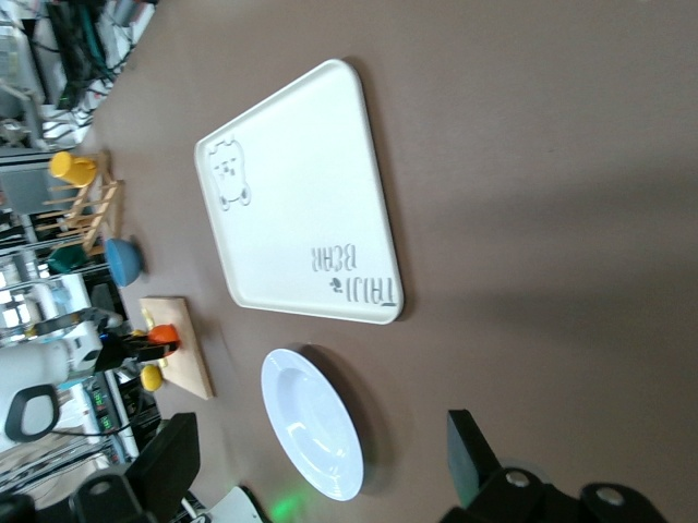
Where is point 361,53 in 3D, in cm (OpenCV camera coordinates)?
(0.9, -19.2, 38.5)

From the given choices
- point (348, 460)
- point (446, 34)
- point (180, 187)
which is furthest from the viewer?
point (180, 187)

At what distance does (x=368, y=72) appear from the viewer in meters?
0.39

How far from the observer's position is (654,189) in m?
0.25

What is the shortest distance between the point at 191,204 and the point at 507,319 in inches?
24.04

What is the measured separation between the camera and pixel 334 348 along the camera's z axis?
540mm

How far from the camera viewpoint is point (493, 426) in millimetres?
382

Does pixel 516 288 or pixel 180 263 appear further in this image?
pixel 180 263

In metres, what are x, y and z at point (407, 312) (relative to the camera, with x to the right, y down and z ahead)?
(0.056, 0.050, 0.428)

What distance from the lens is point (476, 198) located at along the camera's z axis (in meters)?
0.34

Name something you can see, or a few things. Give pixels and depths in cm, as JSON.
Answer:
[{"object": "tray", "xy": [299, 207], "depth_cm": 51.2}, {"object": "distant orange", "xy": [164, 336], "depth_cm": 97.9}, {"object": "plate", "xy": [313, 439], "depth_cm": 62.1}]

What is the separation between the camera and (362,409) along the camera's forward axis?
53.0cm

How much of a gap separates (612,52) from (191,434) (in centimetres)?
29.5

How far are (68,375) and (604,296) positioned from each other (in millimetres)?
815

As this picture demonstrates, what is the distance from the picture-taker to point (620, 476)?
0.31m

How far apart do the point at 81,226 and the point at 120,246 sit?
234mm

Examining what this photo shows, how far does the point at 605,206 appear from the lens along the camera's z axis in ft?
0.88

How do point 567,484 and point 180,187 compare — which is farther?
point 180,187
